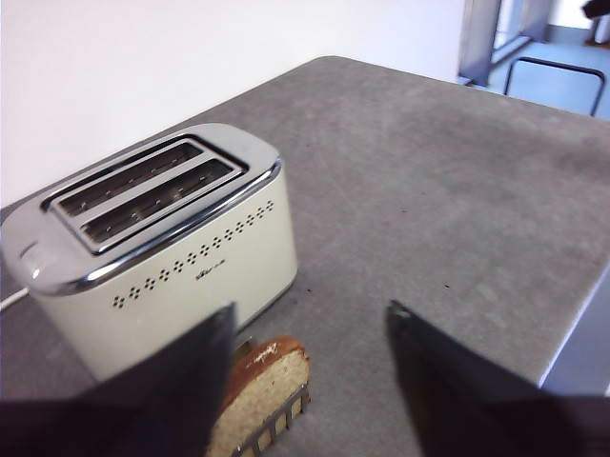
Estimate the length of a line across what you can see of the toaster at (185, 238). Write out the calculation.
Real size ≈ 23.3 cm
Endpoints: (34, 297), (288, 199)
Size in pixels = sqrt((288 - 34)^2 + (297 - 199)^2) = 272 px
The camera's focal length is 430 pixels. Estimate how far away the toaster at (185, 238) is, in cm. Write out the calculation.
Distance from the camera = focal length * real size / size in pixels = 430 * 23.3 / 272 = 36.8 cm
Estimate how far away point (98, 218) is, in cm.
37.8
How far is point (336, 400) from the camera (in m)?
0.42
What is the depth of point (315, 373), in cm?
44.7
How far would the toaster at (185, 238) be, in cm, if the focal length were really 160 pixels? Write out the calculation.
Distance from the camera = focal length * real size / size in pixels = 160 * 23.3 / 272 = 13.7 cm
